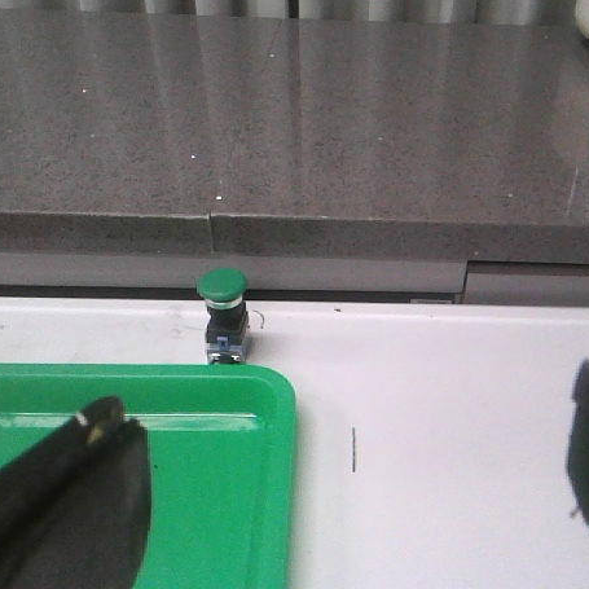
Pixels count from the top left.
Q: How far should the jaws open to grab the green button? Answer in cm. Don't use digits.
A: four centimetres
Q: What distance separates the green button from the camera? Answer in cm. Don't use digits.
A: forty-nine centimetres
